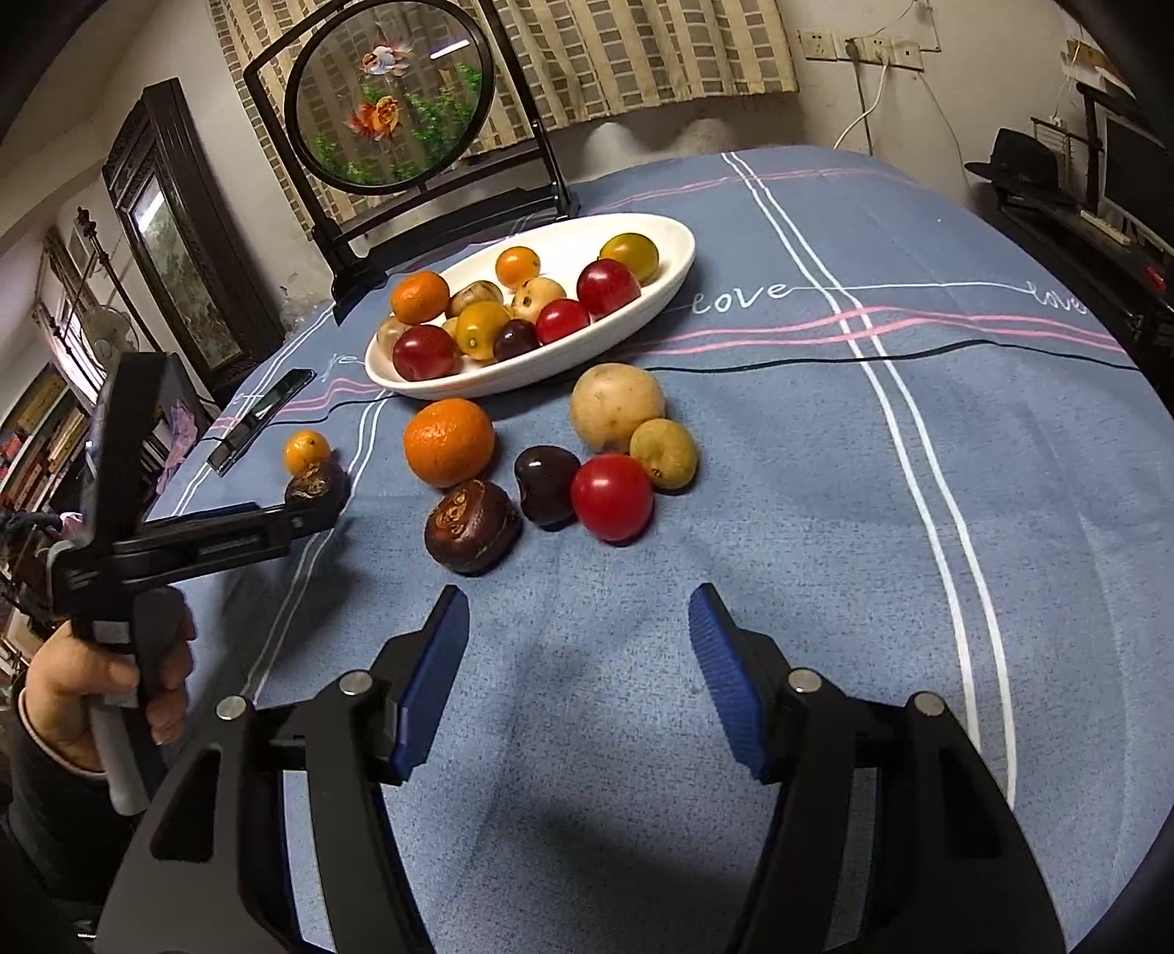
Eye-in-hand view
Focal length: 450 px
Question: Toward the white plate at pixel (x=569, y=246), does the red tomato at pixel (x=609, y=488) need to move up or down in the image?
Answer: up

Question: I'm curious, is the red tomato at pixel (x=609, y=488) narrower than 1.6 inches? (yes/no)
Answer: yes

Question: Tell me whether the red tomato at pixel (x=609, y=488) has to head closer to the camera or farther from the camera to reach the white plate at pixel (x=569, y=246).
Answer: farther

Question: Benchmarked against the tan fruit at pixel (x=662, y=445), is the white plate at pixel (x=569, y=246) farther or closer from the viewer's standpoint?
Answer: farther

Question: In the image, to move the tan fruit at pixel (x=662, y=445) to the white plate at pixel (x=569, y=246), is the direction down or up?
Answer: up

